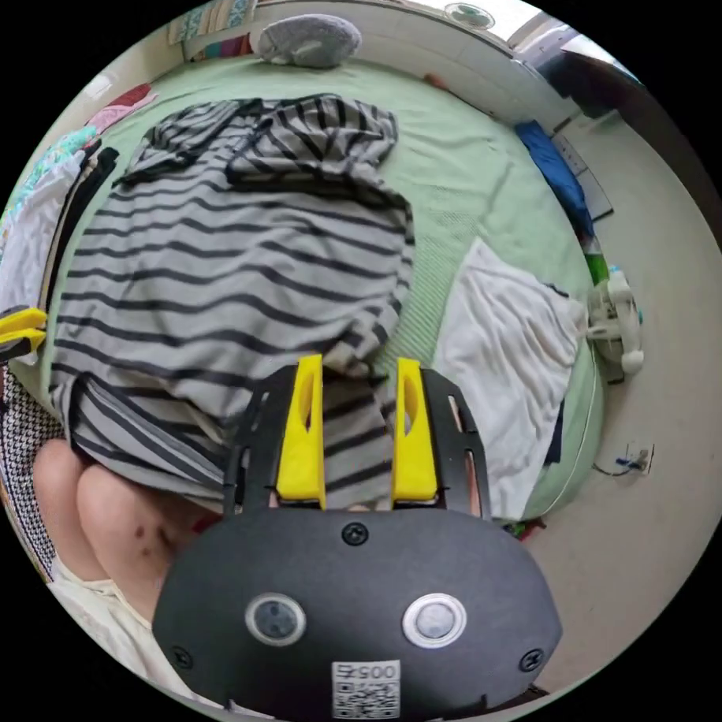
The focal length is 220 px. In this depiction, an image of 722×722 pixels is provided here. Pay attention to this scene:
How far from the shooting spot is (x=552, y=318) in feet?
0.74

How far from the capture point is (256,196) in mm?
187

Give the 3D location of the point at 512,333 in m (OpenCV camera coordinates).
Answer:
(0.170, -0.031, 0.212)

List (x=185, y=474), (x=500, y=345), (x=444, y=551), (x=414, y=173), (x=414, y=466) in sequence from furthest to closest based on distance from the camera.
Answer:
(x=414, y=173), (x=500, y=345), (x=185, y=474), (x=414, y=466), (x=444, y=551)

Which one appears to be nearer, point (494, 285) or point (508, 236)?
point (494, 285)

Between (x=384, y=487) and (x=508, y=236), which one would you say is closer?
(x=384, y=487)

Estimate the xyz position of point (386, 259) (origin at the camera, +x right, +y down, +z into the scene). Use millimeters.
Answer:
(27, -106, 217)

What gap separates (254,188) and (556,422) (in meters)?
0.52

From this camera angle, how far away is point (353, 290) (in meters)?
0.21

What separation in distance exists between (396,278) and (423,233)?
0.08m

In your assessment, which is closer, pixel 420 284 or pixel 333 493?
pixel 333 493

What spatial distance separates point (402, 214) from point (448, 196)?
126 mm

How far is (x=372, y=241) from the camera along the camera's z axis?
0.21 m

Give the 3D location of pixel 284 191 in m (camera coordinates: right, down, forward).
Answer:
(-0.084, -0.186, 0.194)

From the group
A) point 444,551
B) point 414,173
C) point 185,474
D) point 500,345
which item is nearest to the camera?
point 444,551

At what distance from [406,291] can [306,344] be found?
116mm

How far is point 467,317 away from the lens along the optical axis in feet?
0.71

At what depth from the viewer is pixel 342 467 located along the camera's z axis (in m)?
0.19

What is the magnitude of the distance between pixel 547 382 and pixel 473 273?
6.95 inches

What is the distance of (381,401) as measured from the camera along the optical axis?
0.21 metres

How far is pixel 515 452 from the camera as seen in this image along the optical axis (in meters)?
0.22

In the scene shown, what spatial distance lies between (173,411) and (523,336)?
376 millimetres

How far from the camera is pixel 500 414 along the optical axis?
0.21 metres
